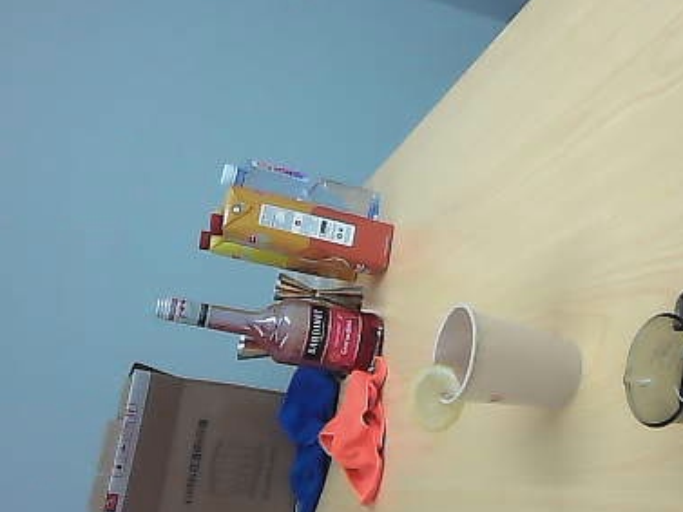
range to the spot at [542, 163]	0.71m.
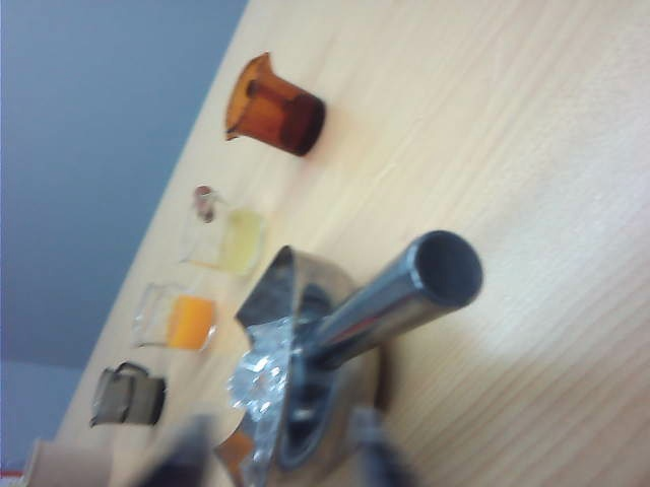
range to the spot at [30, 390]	2.25m.
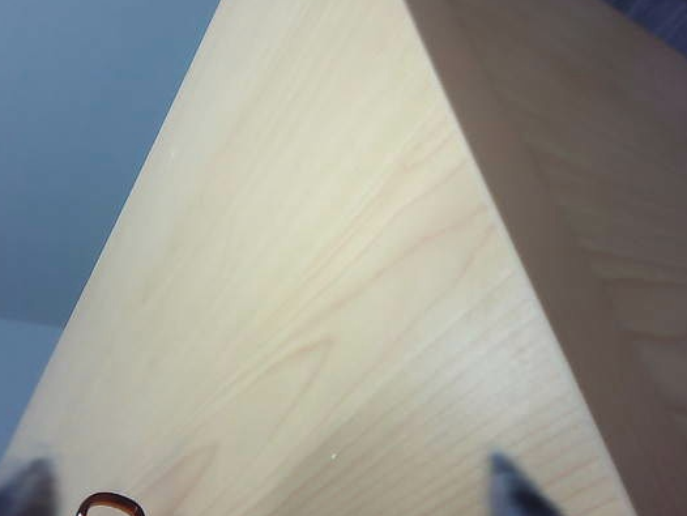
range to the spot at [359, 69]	0.26m.
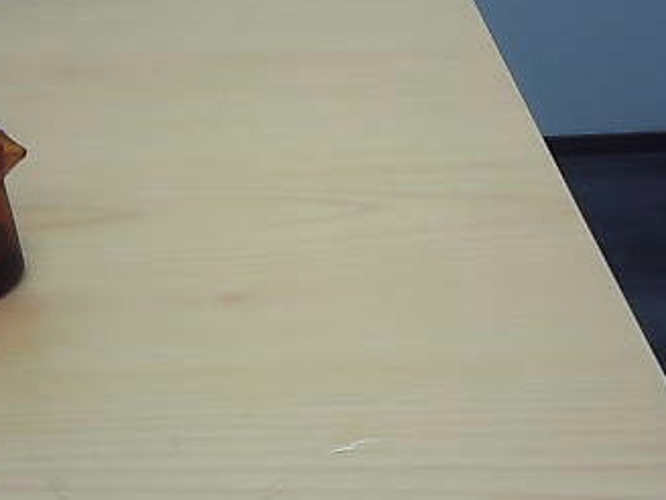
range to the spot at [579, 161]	2.10m.
